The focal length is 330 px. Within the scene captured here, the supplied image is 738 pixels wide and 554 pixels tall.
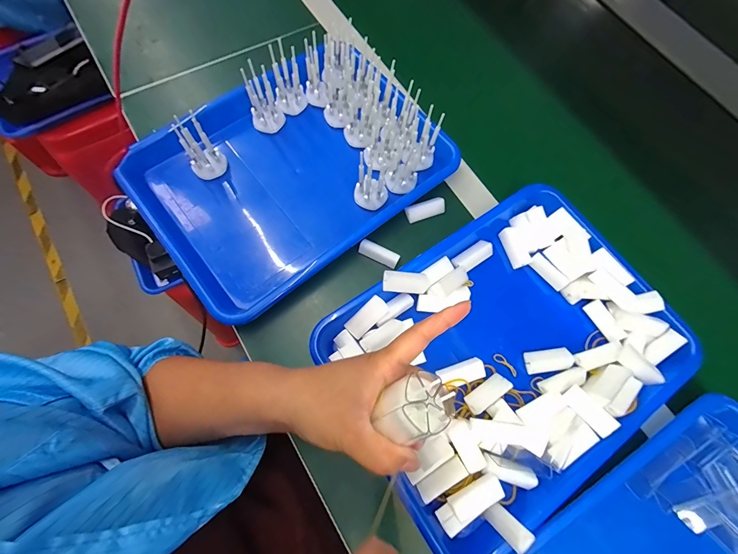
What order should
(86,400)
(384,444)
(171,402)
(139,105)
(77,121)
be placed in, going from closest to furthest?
(384,444), (86,400), (171,402), (139,105), (77,121)

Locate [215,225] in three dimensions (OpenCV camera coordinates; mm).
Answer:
(-176, -59, 375)

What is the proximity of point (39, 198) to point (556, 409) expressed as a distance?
1556 millimetres

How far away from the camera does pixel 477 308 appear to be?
1.181ft

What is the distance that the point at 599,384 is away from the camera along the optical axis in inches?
12.69

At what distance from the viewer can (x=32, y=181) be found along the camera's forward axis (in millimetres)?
1089

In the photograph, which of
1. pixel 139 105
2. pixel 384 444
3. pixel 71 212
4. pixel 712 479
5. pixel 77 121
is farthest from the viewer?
pixel 71 212

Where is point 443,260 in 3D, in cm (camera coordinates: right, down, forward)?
(8.0, -1.8, 35.5)

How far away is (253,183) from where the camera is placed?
392 millimetres

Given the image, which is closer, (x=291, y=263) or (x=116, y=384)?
(x=116, y=384)

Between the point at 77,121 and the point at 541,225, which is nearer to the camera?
the point at 541,225

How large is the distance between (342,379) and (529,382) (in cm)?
21.8

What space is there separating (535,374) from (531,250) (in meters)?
0.134

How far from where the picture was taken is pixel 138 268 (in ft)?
2.159

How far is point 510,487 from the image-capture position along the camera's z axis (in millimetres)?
305

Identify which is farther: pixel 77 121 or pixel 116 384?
pixel 77 121

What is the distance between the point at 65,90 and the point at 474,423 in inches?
36.27

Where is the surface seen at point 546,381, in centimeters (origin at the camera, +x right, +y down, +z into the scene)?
(18.0, 10.6, 33.4)

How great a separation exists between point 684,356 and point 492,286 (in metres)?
0.195

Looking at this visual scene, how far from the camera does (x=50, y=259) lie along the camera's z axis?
3.372 ft

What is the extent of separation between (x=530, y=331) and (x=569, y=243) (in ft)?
0.363

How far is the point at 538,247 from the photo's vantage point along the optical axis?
1.222 feet

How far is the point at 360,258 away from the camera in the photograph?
1.264 ft
